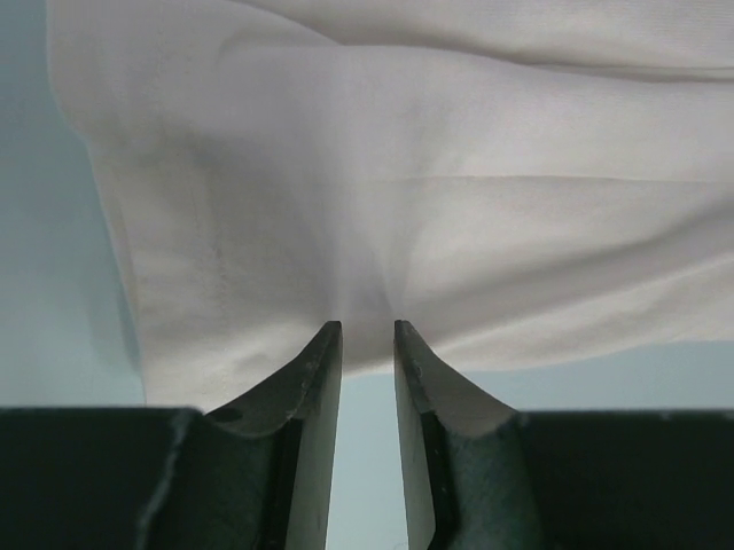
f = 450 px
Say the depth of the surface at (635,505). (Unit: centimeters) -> 3.0 cm.
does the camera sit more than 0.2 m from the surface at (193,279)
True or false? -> False.
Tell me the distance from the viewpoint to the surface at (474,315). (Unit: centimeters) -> 16.7 cm.
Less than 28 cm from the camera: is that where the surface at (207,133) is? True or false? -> True.
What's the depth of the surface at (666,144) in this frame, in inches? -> 5.6 in.
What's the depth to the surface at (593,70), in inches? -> 5.0 in.
